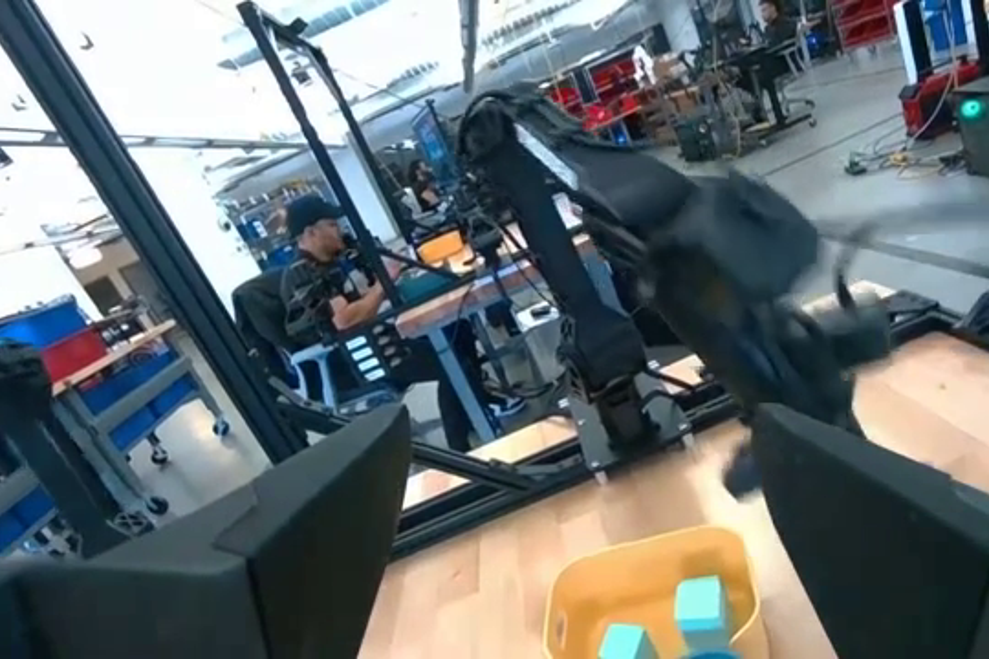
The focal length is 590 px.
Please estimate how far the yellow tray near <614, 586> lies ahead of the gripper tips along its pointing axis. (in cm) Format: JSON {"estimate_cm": 26.7}
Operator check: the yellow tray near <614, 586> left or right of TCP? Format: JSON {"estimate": "right"}
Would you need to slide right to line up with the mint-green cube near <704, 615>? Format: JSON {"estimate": true}
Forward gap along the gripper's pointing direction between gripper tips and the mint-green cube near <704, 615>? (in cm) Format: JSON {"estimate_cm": 19.4}
